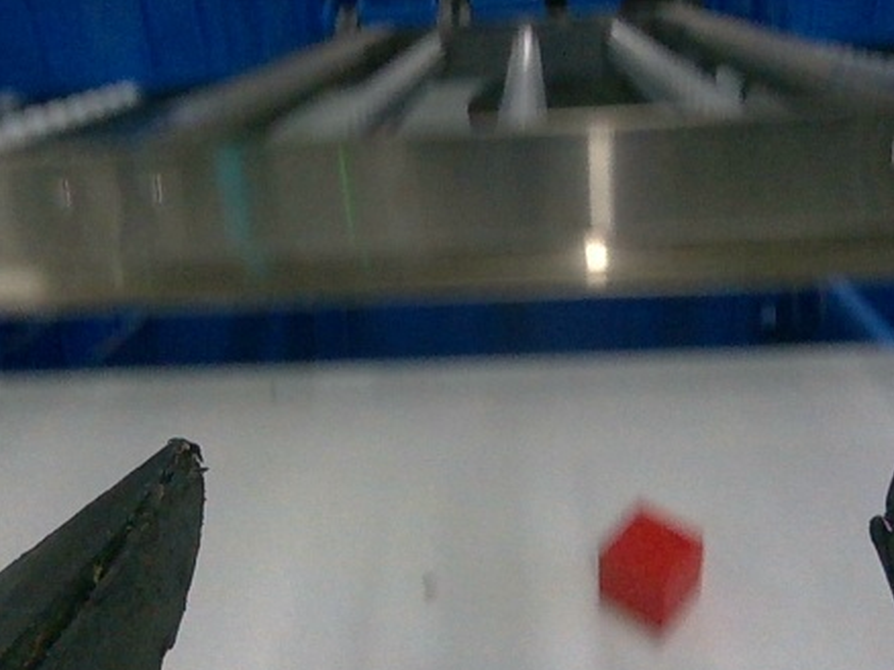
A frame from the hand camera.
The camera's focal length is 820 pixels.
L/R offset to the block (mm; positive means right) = 68
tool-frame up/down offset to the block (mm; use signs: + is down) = 210
